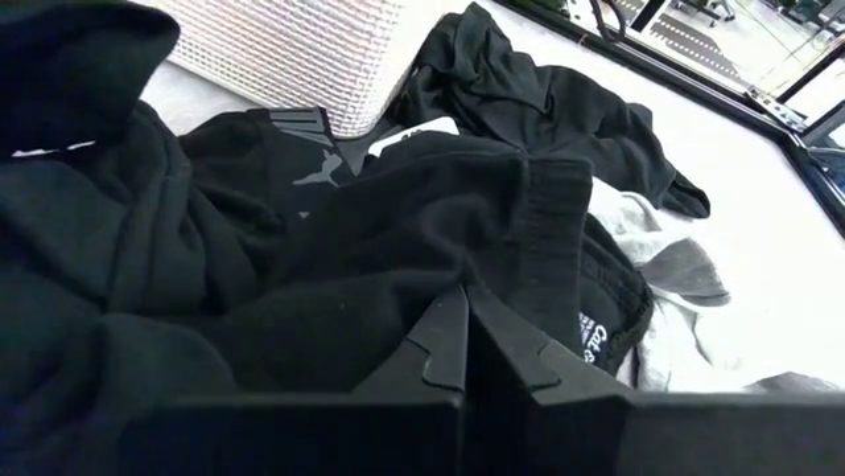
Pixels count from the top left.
Along the tool axis, the black clothes located at column 332, row 251 sits beyond the tool tip by 1.6 centimeters.
Aligning the TCP with the black clothes located at column 332, row 251 requires a shift to the left.
In the gripper frame, the vertical correction needed to align with the black clothes located at column 332, row 251 is 1.0 centimeters up.
